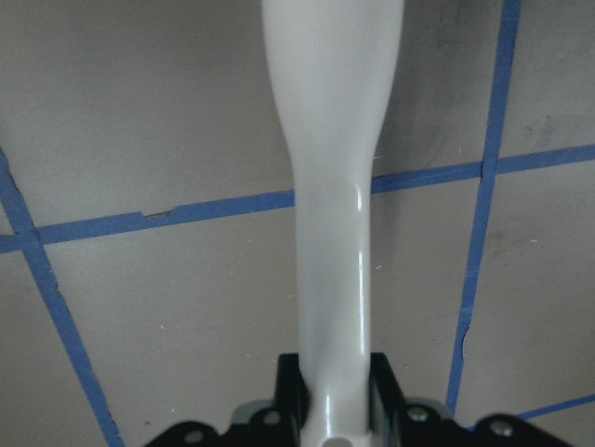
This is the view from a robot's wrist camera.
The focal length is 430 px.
Please tell me the depth of the point at [576, 292] as seen from the camera. Answer: 31.0 cm
Report the depth value at the point at [92, 147]. Answer: 19.5 cm
Which is farther out, the point at [353, 389] or the point at [475, 200]? Answer: the point at [475, 200]
Compute the depth of the point at [6, 82] in camera coordinates. Answer: 17.6 cm
How far off is the point at [580, 346] from whoever took this picture? Answer: 34.2 cm
What's the z-distance of the point at [245, 266] from the camera? Answer: 24.1 cm
Find the distance between the point at [6, 82] and the point at [353, 389]. Answer: 18.1 cm
